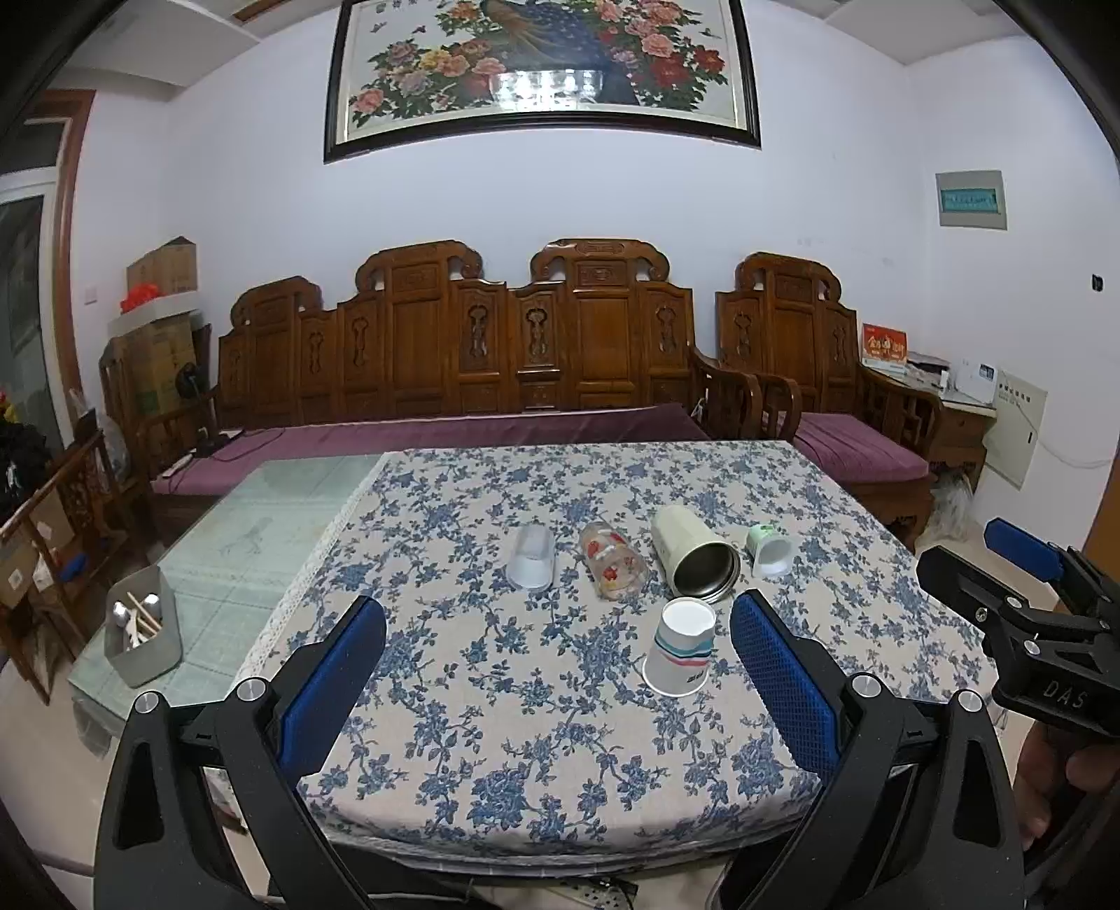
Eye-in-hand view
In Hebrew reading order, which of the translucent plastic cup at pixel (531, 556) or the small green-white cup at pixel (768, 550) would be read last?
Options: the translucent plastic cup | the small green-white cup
the translucent plastic cup
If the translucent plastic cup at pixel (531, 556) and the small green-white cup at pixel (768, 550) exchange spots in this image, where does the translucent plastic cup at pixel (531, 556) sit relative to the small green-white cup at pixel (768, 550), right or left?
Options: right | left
right
